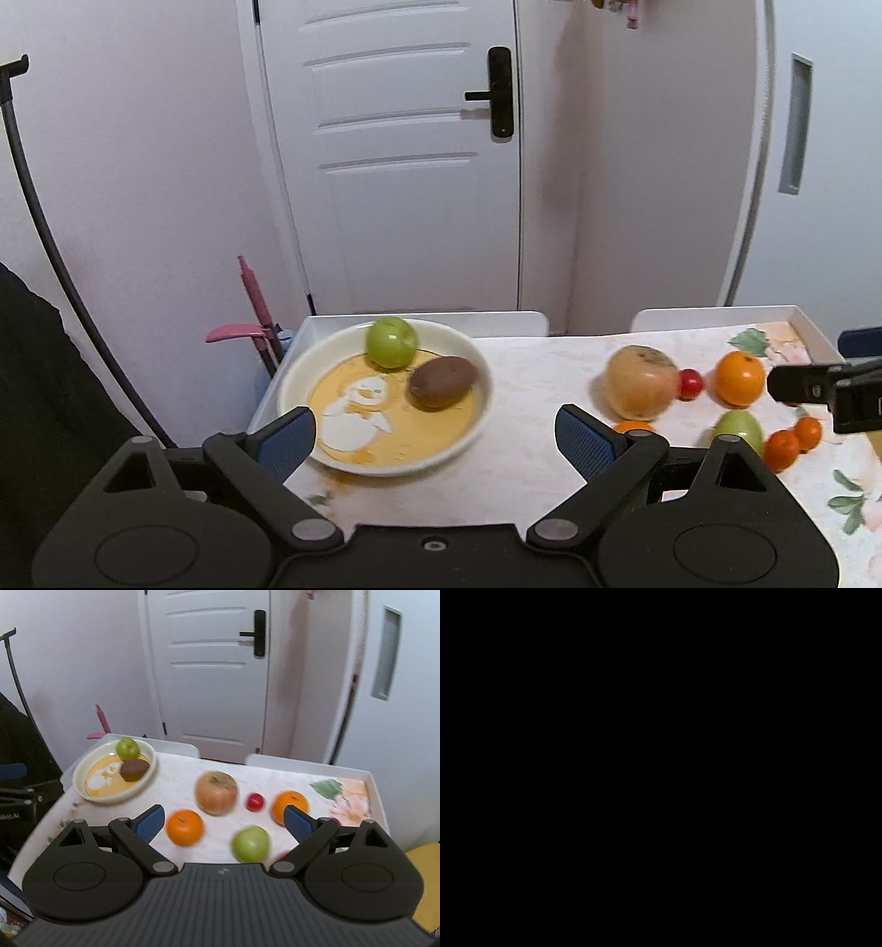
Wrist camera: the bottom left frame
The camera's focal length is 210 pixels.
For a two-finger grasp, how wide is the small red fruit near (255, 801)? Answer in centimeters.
3

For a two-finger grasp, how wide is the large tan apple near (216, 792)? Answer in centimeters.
7

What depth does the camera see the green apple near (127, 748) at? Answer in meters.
0.43

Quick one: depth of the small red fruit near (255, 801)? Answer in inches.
13

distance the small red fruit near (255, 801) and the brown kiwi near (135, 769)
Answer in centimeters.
24

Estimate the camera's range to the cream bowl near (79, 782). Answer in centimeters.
37

